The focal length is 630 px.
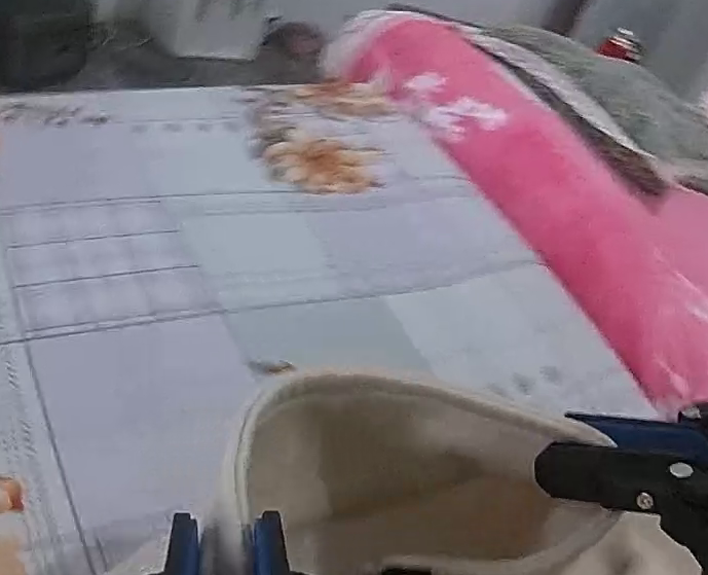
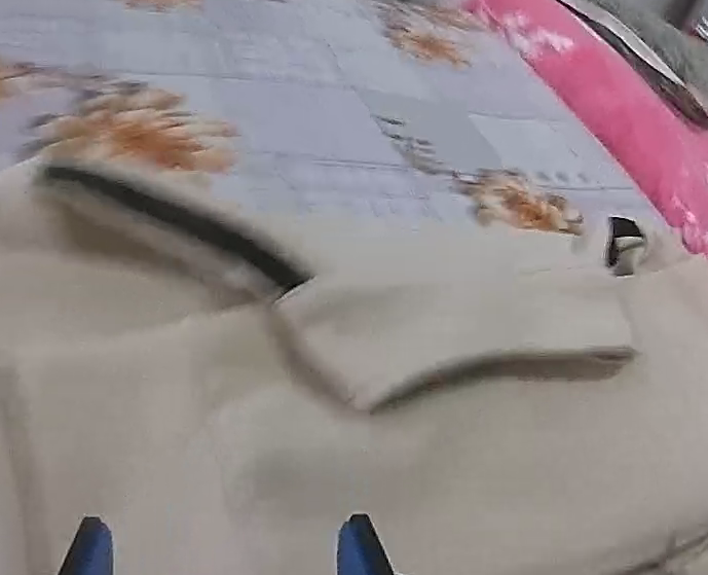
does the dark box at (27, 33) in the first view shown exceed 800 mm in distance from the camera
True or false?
true
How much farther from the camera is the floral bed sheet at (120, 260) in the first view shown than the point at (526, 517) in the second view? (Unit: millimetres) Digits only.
76
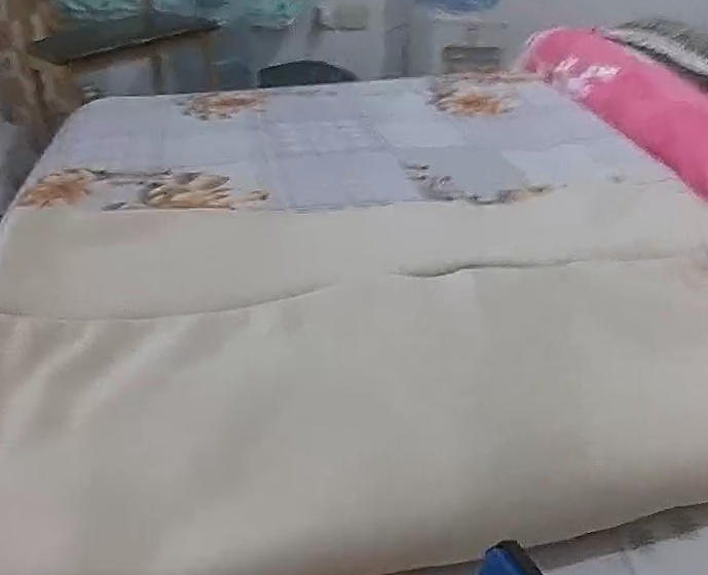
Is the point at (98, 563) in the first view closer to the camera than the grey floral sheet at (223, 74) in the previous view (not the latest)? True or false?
true
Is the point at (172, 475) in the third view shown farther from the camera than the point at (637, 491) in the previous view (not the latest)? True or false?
false
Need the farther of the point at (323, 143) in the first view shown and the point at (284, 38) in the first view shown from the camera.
point at (284, 38) in the first view shown
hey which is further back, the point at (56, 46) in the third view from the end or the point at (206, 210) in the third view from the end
point at (56, 46) in the third view from the end
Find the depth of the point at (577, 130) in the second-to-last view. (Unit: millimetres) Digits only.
590
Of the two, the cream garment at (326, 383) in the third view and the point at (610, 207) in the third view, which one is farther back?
point at (610, 207) in the third view
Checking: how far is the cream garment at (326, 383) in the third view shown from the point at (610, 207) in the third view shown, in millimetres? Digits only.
252
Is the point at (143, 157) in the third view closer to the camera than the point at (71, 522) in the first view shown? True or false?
false
